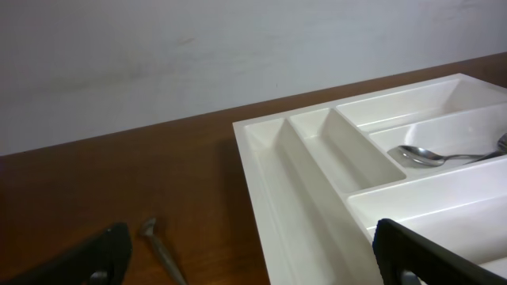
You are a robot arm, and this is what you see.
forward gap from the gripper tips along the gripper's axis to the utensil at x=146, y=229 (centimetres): 16.9
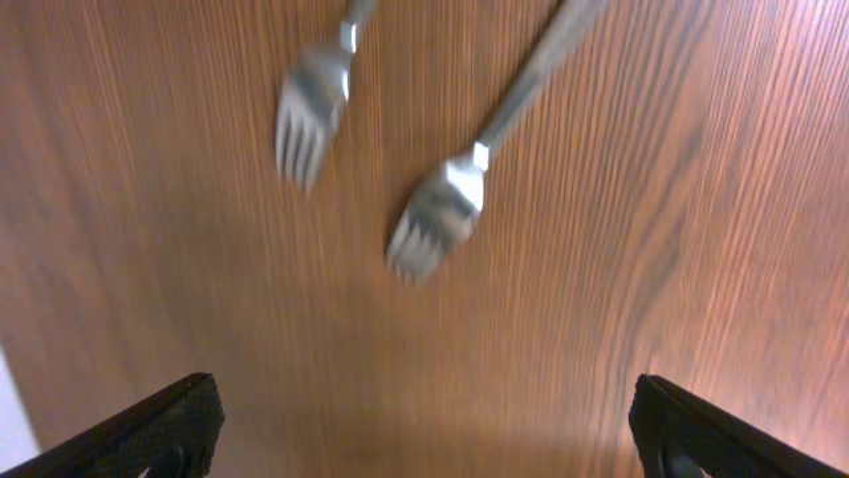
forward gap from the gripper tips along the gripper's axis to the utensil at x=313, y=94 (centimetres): 13.3
